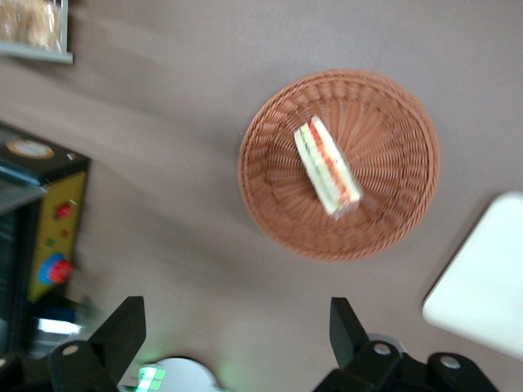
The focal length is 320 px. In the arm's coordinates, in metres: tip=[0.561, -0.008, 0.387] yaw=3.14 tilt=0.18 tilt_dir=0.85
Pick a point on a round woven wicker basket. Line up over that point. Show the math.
Round woven wicker basket: at (384, 132)
Going straight down, the gripper lands at: (282, 163)
Error right in the picture: about 0.156 m
Error up in the picture: about 0.050 m
Picture right, in the arm's axes = (cos(yaw), sin(yaw)) = (cos(3.14), sin(3.14)) = (-1.000, 0.002)
Picture up, in the arm's axes = (-sin(yaw), cos(yaw)) = (-0.002, -1.000)
Move = error right * picture right + error up * picture up = 0.156 * (-1.000, 0.002) + 0.050 * (-0.002, -1.000) = (-0.156, -0.050) m
Goal = tip + move = (0.561, -0.008) + (-0.156, -0.050) = (0.405, -0.058) m
Distance to move = sqrt((-0.156)^2 + (-0.050)^2) = 0.164 m
Lined up before moving (within 0.02 m)? 0.164 >= 0.02, so no
